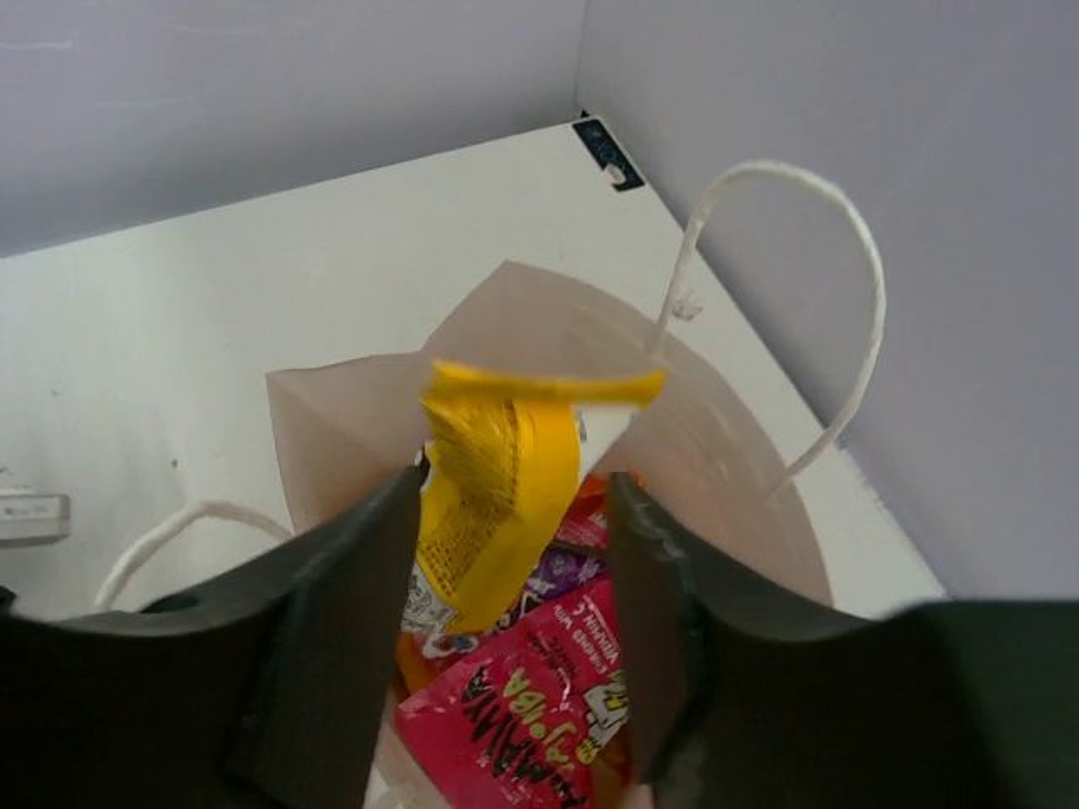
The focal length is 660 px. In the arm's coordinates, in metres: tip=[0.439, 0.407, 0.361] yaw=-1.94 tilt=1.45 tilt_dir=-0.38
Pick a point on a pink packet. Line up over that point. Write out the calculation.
Pink packet: pixel (542, 708)
Where the gripper would land: (489, 636)
Offset right in the picture ≈ 0.023 m
Offset up in the picture ≈ -0.026 m
Picture right, in the arm's axes = (cos(yaw), sin(yaw)) = (cos(-1.94), sin(-1.94)) = (-0.361, -0.933)
Picture up, in the arm's axes = (-sin(yaw), cos(yaw)) = (0.933, -0.361)
Move = offset right × picture right + offset up × picture up = 0.023 × (-0.361, -0.933) + (-0.026) × (0.933, -0.361) = (-0.033, -0.012) m
Target = tip + move = (0.439, 0.407) + (-0.033, -0.012) = (0.406, 0.395) m
Length of the move = √((-0.033)² + (-0.012)²) = 0.035 m
Lined up already (within 0.02 m)? 0.035 ≥ 0.02, so no
